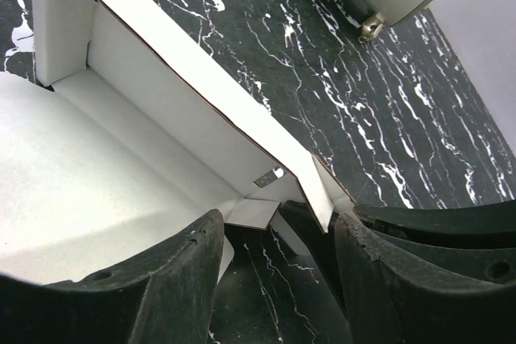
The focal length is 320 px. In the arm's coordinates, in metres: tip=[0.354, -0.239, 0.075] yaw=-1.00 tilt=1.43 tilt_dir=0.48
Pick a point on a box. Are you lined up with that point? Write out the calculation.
Box: at (139, 148)
Where the gripper would land, going straight down: (222, 252)
Offset right in the image: about -0.060 m
Offset up in the image: about 0.051 m
Image right, in the arm's axes = (cos(yaw), sin(yaw)) = (cos(-1.00), sin(-1.00)) = (0.540, -0.841)
Image up, in the arm's axes = (-sin(yaw), cos(yaw)) = (0.841, 0.540)
Move = offset right * image right + offset up * image up = -0.060 * (0.540, -0.841) + 0.051 * (0.841, 0.540) = (0.010, 0.078) m
Target = tip + move = (0.354, -0.239) + (0.010, 0.078) = (0.364, -0.161) m
Length of the move = sqrt(0.010^2 + 0.078^2) = 0.079 m
Lined up (within 0.02 m)? 0.079 >= 0.02, so no
